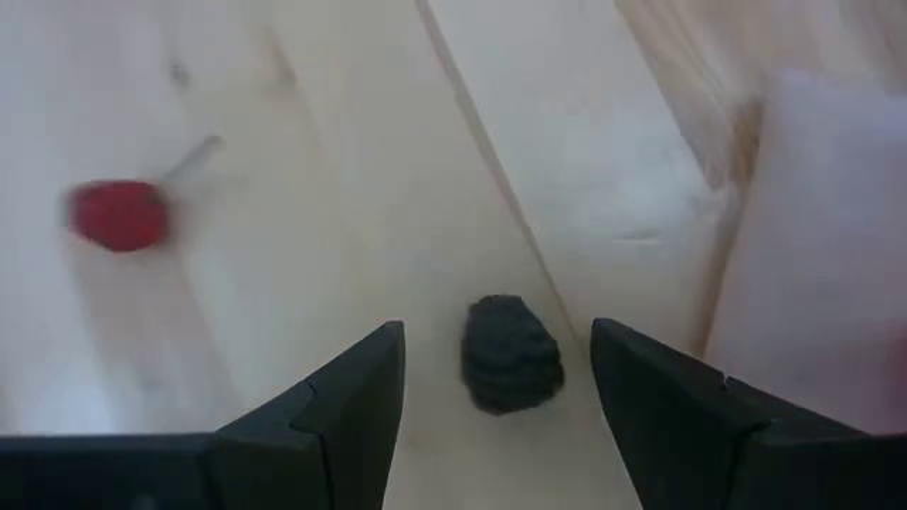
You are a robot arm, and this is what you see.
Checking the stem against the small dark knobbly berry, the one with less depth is the small dark knobbly berry.
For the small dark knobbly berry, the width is 25 millimeters.
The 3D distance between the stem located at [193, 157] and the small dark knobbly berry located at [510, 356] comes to 108 millimeters.
